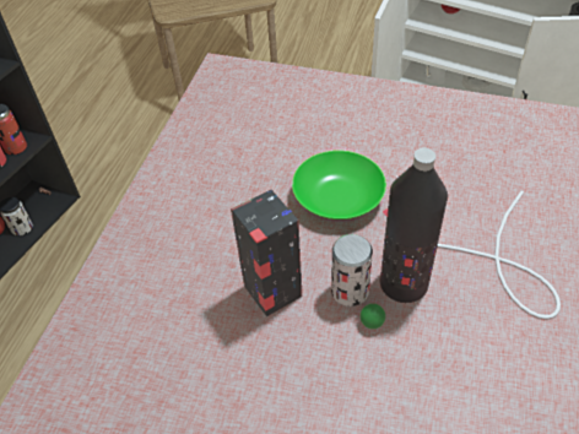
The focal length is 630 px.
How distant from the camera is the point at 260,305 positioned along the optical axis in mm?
1078

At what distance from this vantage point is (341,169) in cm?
127.7

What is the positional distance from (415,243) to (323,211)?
0.296 m

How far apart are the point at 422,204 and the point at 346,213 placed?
1.067 ft

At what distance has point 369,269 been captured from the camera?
1.022 meters

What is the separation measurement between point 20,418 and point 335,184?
666 millimetres

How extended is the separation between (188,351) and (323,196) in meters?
0.396

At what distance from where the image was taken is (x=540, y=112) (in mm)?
1391

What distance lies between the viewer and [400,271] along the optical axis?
1.016 meters

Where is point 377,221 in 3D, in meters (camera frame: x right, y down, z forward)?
(0.168, 0.008, 1.202)

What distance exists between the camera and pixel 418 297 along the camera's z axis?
107.4 centimetres

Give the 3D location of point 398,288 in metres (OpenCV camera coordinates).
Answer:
(0.183, 0.120, 1.053)

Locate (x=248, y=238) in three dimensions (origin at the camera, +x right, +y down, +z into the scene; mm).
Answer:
(-59, 31, 952)

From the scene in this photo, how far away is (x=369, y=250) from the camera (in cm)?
100.4

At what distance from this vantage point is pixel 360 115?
4.604 ft

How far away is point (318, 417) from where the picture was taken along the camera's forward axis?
3.142ft
